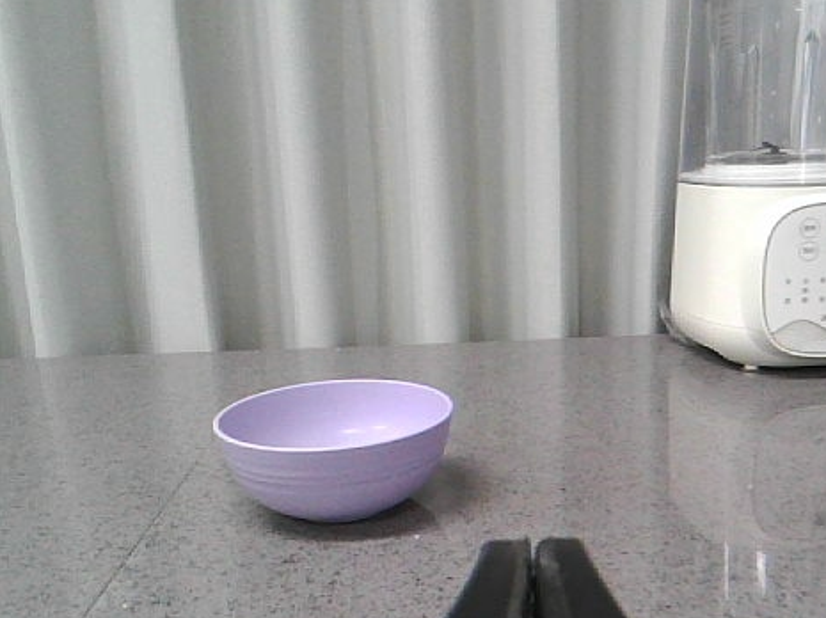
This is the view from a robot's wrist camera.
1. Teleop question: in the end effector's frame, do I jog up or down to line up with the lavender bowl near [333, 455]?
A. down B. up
A
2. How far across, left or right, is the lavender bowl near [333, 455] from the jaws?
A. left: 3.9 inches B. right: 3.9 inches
A
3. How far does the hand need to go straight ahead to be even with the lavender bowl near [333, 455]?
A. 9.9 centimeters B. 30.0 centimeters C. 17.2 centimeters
B
